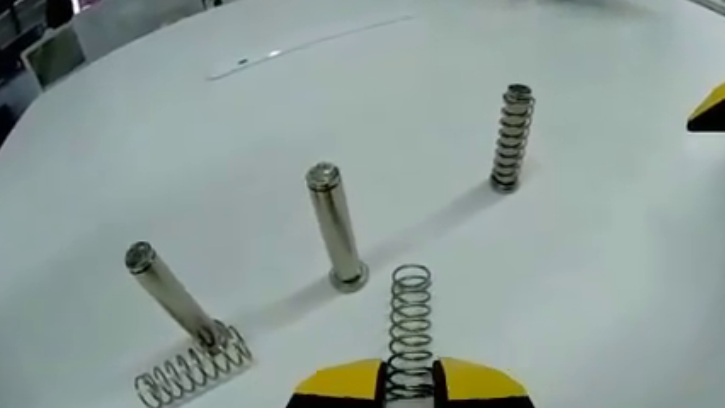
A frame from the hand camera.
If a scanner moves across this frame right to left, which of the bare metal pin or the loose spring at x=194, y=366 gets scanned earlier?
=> the bare metal pin
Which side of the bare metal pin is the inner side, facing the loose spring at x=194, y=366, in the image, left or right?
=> left
